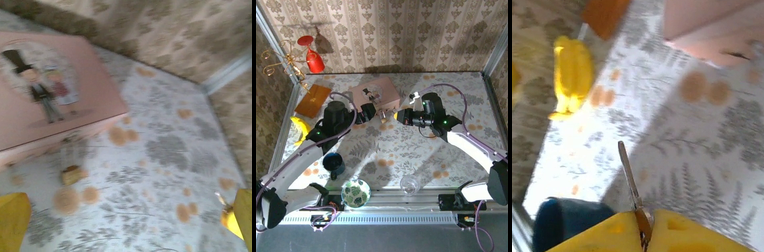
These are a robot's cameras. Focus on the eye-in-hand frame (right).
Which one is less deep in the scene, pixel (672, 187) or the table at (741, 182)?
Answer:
The table at (741, 182)
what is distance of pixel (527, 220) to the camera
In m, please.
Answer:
Around 0.665 metres
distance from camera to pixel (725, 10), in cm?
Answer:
Around 25.7 centimetres
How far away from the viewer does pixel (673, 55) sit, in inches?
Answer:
Around 16.6 inches
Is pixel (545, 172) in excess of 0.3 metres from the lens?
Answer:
Yep
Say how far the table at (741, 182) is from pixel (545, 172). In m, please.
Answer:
Around 0.435 metres
